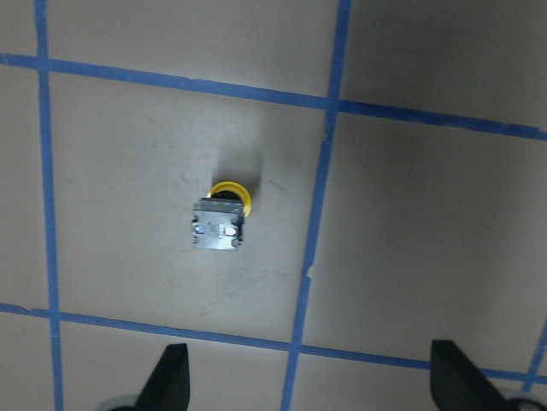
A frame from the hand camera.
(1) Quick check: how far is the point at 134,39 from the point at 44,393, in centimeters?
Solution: 37.4
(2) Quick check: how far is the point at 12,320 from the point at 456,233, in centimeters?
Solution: 44.1
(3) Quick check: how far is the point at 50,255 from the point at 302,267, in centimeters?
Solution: 23.8
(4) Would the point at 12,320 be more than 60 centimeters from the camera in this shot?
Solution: no
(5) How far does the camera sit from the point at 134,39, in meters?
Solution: 0.319
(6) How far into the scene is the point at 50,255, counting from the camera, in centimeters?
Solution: 37.6
